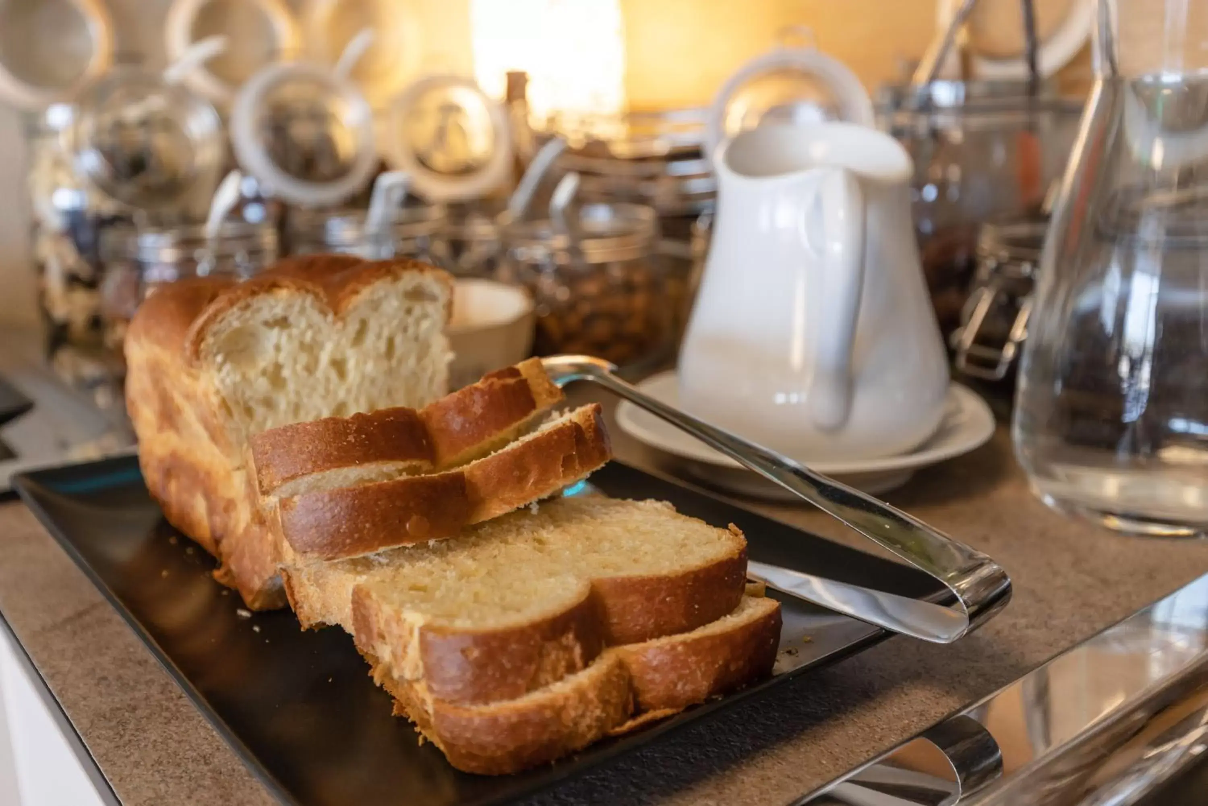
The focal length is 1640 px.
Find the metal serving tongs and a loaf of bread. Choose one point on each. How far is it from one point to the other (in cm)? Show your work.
Metal serving tongs: pixel (857, 515), depth ≈ 51.7 cm
Loaf of bread: pixel (430, 513), depth ≈ 52.8 cm
Gap across the image ≈ 13.5 cm
Depth gap = 52.8 - 51.7 = 1.1 cm
Total distance = √(gap across the image² + depth gap²) = √(13.5² + 1.1²) = 13.5 cm
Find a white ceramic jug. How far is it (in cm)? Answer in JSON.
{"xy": [814, 300], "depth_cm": 64.8}
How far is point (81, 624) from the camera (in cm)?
57.9
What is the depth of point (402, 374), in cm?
64.5
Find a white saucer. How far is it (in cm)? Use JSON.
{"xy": [855, 473], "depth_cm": 65.6}
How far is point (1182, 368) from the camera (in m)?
0.605
